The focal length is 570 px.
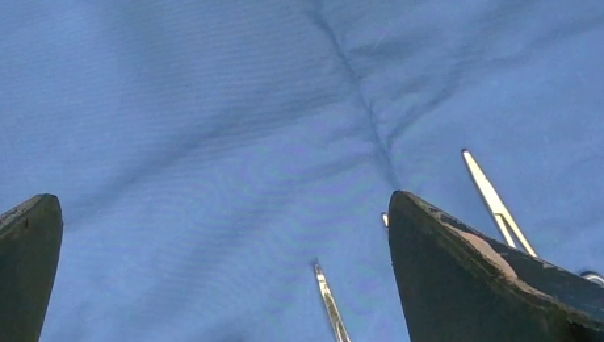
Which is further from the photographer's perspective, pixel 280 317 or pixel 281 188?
pixel 280 317

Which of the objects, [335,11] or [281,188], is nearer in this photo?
[335,11]

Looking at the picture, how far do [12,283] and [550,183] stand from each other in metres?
0.314

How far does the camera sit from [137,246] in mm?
312

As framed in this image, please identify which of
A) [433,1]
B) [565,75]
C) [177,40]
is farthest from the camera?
[565,75]

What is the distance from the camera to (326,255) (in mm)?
335

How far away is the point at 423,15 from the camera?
308 millimetres

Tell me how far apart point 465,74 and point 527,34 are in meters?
0.039

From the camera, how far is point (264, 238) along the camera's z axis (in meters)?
0.325

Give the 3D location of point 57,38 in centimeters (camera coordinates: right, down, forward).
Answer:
(-12.6, -6.8, 27.5)

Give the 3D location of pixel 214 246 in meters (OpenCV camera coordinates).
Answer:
(-0.050, 0.042, 0.321)

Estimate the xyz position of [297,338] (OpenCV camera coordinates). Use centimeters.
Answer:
(-0.4, 9.9, 34.7)

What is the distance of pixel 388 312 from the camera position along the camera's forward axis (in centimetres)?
35.3

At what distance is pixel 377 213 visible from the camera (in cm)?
33.5

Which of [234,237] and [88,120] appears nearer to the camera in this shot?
[88,120]

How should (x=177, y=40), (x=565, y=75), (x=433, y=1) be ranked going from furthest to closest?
(x=565, y=75), (x=433, y=1), (x=177, y=40)

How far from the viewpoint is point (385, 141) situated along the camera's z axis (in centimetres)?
32.3

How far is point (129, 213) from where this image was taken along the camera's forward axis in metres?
0.306

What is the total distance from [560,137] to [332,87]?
5.37 inches

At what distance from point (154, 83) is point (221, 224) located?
0.087 meters

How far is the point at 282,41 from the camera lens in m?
0.297

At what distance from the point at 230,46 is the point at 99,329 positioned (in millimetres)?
178
